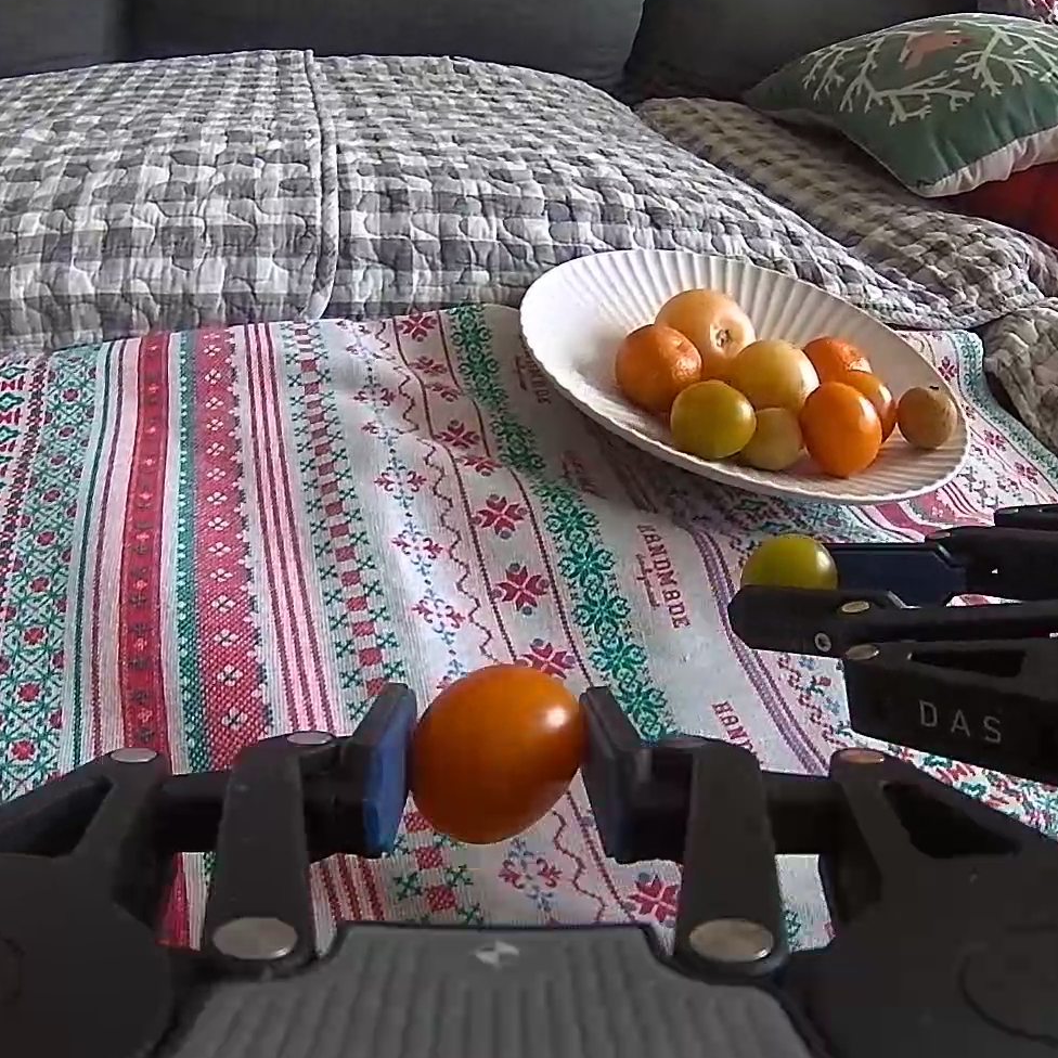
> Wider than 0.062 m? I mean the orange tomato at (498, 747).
no
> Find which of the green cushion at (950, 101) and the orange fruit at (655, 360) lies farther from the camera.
That would be the green cushion.
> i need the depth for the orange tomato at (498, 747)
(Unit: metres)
Somewhere near 0.130 m.
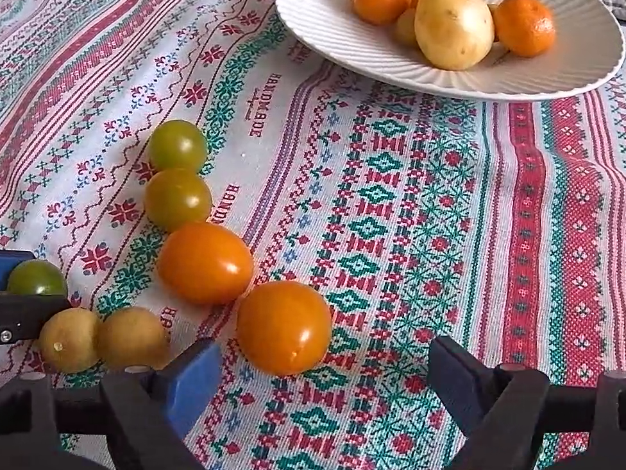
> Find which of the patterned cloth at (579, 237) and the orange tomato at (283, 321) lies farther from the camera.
That would be the patterned cloth.
